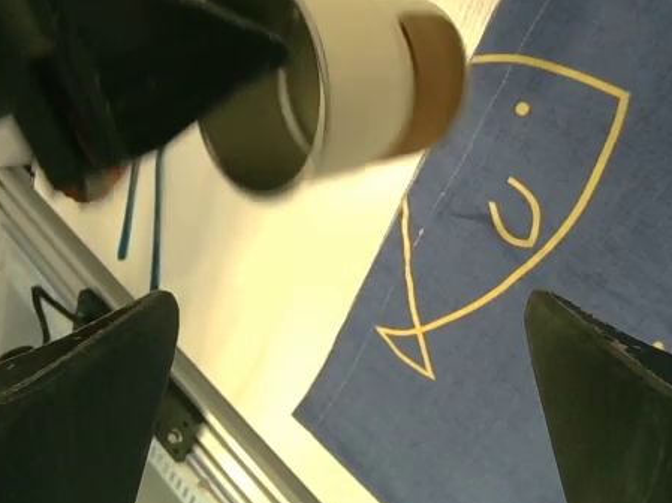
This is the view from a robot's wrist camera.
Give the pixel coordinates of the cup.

(x=349, y=80)

